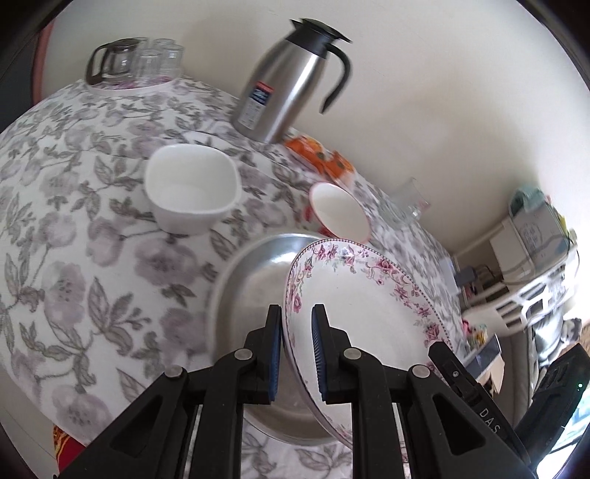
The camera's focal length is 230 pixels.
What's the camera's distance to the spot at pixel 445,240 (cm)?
approximately 70.4 centimeters
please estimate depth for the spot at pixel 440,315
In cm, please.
approximately 46.1 centimeters
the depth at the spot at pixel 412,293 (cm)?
approximately 20.6 centimeters
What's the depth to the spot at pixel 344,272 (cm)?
approximately 19.9 centimeters
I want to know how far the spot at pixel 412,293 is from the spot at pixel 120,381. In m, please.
approximately 0.302 meters
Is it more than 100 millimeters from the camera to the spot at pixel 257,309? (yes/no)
yes
